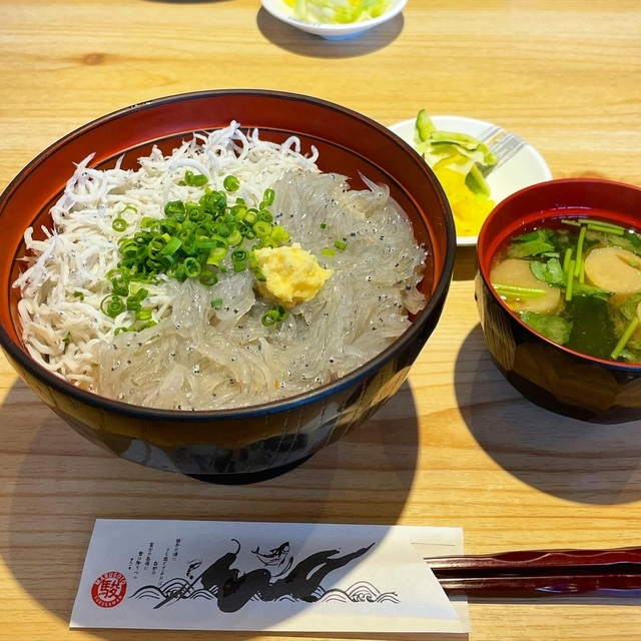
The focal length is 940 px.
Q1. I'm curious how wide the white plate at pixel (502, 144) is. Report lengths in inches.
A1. It's about 3.6 inches across.

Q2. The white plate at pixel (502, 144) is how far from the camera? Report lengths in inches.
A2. 22.7 inches or so.

